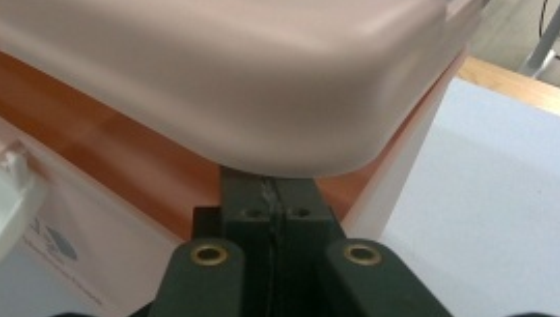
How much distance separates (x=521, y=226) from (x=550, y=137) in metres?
0.101

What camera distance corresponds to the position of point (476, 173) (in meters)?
0.321

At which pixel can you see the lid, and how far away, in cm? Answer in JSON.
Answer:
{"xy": [175, 32], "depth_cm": 7.7}

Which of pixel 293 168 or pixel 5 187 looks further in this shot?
pixel 5 187

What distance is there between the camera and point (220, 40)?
0.075 meters

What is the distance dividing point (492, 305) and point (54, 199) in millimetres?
222

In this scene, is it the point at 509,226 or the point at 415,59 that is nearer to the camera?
the point at 415,59

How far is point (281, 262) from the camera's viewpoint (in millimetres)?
77

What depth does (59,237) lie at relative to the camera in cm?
16.4

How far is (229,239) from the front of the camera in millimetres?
77

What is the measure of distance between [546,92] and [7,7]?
45.7 centimetres

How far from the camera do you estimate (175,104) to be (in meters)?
0.084

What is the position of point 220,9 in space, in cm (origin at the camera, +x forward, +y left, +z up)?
(7.7, 1.0, 2.6)

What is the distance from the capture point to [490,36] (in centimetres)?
179.6

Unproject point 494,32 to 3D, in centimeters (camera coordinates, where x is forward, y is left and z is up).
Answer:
(182.5, -80.4, 48.2)

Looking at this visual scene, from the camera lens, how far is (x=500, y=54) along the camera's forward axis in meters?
1.701

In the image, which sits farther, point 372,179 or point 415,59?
point 372,179

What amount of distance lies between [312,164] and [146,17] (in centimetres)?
4.0
